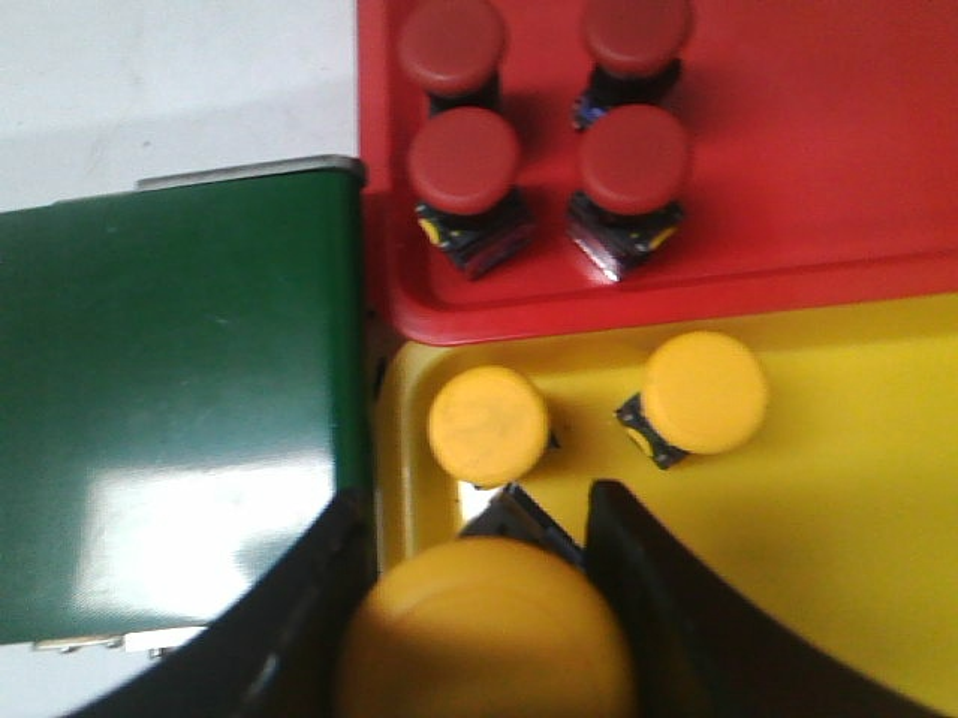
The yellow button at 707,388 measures 3.7 centimetres across.
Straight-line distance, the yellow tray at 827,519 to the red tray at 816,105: 17.4 centimetres.
